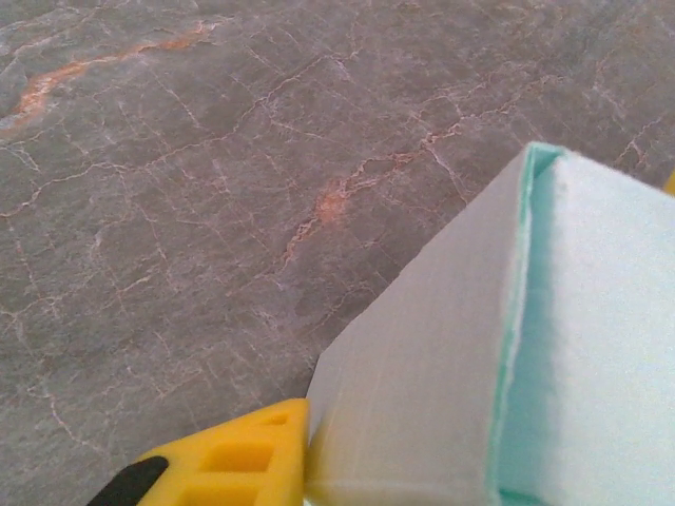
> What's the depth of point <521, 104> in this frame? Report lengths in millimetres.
226 millimetres
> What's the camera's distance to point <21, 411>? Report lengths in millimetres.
106 millimetres
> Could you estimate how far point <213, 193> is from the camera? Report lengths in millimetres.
150 millimetres
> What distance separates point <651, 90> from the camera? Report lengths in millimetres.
275 millimetres
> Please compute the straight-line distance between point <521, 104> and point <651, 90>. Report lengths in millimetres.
123 millimetres
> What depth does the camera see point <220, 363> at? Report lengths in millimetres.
124 millimetres
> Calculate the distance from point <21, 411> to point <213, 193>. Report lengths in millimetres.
85 millimetres
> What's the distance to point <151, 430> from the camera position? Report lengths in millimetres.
112 millimetres
